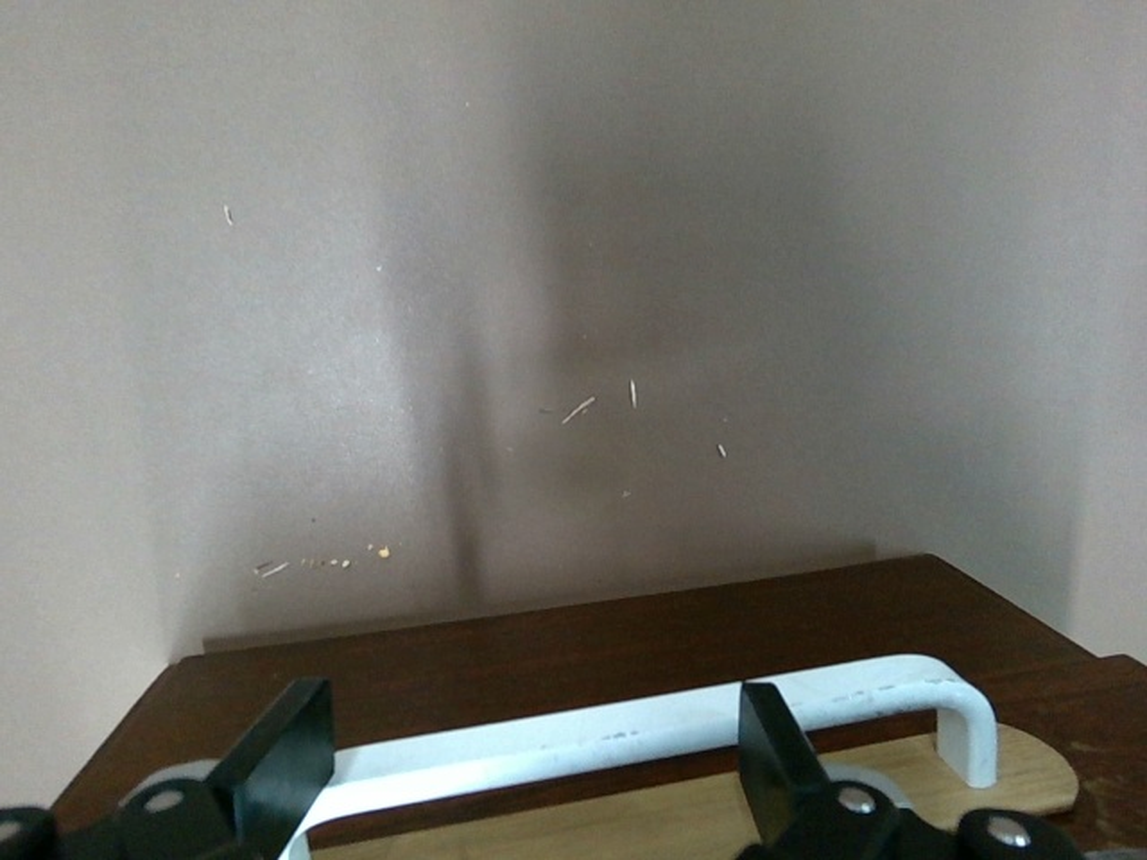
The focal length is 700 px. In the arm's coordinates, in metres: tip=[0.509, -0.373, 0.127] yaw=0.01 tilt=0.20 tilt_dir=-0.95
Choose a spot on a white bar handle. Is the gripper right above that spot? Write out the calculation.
White bar handle: pixel (628, 731)
Going straight down, the gripper lands at: (516, 504)
Offset right in the picture ≈ 0.022 m
Offset up in the picture ≈ -0.007 m
Picture right, in the arm's axes = (cos(yaw), sin(yaw)) = (cos(0.01), sin(0.01)) = (1.000, 0.010)
Picture up, in the arm's axes = (-sin(yaw), cos(yaw)) = (-0.010, 1.000)
Move = offset right × picture right + offset up × picture up = 0.022 × (1.000, 0.010) + (-0.007) × (-0.010, 1.000) = (0.022, -0.007) m
Target = tip + move = (0.509, -0.373) + (0.022, -0.007) = (0.531, -0.380) m
Distance to move = √(0.022² + (-0.007)²) = 0.023 m
Lined up (within 0.02 m)? 0.023 ≥ 0.02, so no
